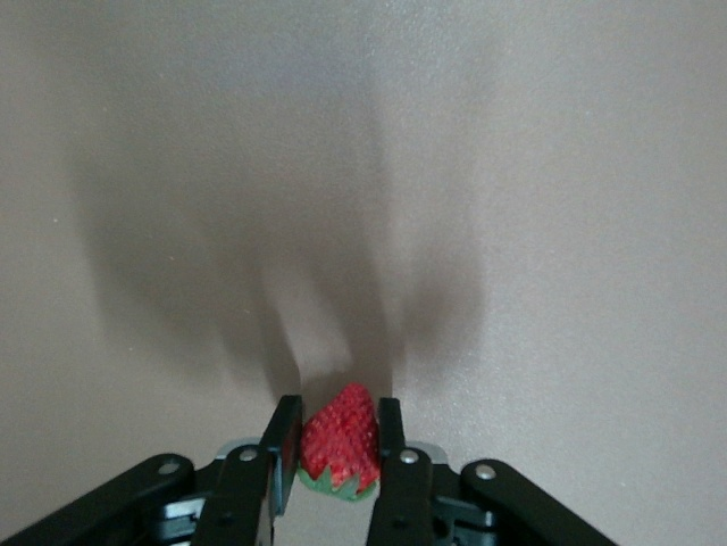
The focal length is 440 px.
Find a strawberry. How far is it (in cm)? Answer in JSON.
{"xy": [339, 440], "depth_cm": 14.0}
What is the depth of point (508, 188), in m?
0.146
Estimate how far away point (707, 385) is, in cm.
15.7
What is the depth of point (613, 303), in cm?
15.2
